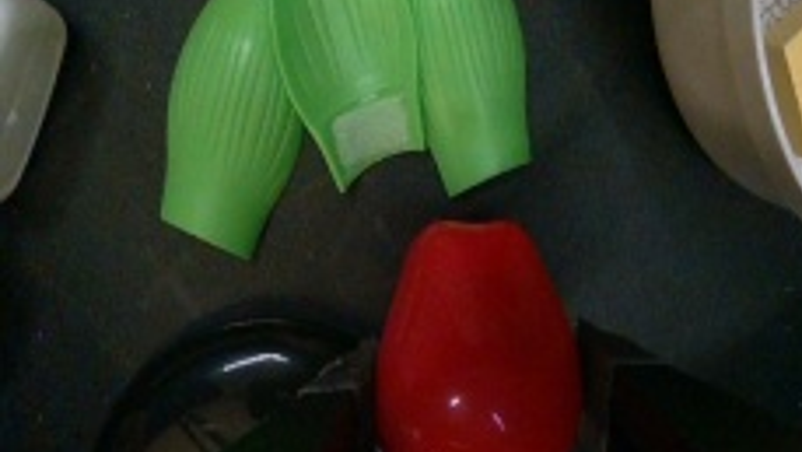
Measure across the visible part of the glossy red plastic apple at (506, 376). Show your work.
Real size ≈ 4.5 cm
Opposite edges: (376, 376), (579, 376)
Size in pixels = 579 − 376 = 203 px
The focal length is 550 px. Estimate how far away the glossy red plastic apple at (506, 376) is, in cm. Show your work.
Distance from the camera = focal length × real size ÷ size in pixels = 550 × 4.5 ÷ 203 = 12.2 cm
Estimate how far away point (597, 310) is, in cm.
16.6
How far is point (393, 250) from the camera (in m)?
0.15
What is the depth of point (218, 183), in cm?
13.4
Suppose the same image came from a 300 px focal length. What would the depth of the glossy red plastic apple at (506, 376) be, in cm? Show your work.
Distance from the camera = focal length × real size ÷ size in pixels = 300 × 4.5 ÷ 203 = 6.7 cm
